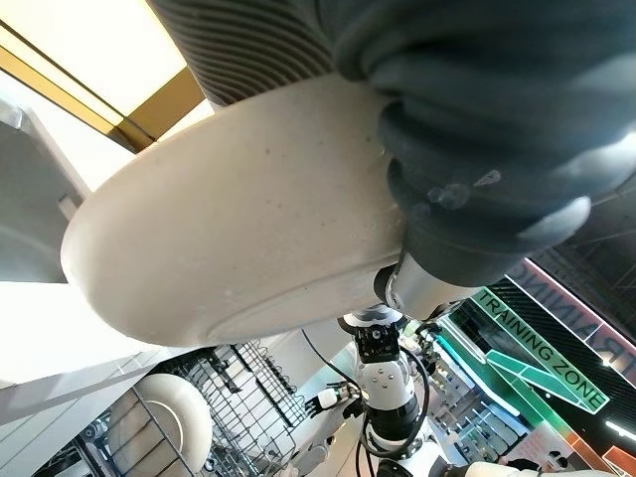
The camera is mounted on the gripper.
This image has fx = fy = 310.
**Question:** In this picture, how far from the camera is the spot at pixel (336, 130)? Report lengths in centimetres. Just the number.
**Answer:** 11.0

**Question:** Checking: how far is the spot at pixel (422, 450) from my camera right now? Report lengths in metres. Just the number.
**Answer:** 0.458

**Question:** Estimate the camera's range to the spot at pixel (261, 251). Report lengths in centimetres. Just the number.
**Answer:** 13.9

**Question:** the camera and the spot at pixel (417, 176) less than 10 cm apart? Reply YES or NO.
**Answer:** YES.

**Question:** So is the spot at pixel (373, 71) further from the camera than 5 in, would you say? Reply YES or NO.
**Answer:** NO.

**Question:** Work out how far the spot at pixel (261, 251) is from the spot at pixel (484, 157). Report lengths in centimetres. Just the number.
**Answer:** 9.7

